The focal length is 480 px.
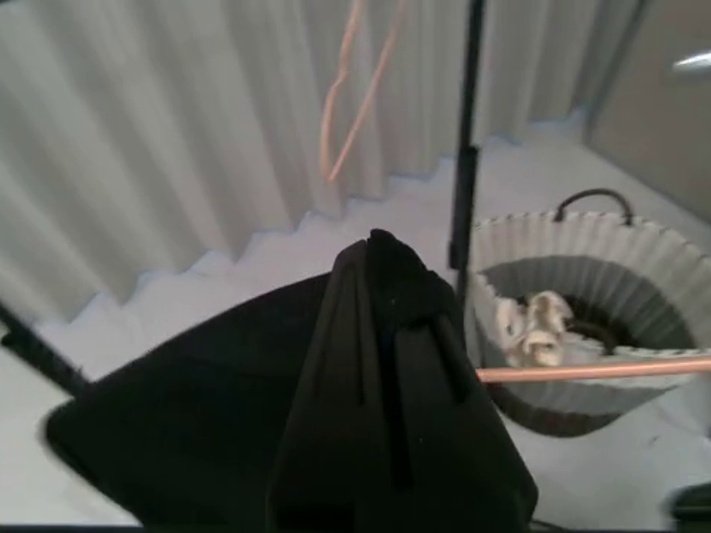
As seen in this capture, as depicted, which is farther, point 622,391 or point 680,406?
point 680,406

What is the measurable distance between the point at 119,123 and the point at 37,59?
227 millimetres

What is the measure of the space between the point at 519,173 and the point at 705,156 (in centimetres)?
54.0

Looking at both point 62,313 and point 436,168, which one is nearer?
point 62,313

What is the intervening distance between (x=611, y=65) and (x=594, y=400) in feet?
4.14

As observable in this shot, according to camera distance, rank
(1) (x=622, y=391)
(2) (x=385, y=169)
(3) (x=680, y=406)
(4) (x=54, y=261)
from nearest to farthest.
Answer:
(1) (x=622, y=391) → (3) (x=680, y=406) → (4) (x=54, y=261) → (2) (x=385, y=169)

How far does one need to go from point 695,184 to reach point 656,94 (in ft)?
1.01

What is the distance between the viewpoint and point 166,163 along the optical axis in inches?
54.09

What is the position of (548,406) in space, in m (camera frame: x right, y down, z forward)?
(0.411, 0.300, 1.044)

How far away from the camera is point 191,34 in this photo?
1149 mm

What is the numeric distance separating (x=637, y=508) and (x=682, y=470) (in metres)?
0.14

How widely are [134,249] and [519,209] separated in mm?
1306

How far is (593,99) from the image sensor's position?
1836 mm

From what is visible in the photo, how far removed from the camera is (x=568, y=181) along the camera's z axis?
1737mm

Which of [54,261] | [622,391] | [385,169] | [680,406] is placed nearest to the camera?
[622,391]

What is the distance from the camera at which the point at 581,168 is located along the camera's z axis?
1772 millimetres

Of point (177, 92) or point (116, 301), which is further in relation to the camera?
point (116, 301)

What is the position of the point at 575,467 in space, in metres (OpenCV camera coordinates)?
(0.508, 0.467, 1.133)

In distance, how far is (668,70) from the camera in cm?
148.7

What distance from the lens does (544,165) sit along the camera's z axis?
1.79 meters

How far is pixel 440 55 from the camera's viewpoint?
1499 millimetres

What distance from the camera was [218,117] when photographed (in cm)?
134.9

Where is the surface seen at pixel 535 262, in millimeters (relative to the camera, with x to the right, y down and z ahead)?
(418, -7, 1145)
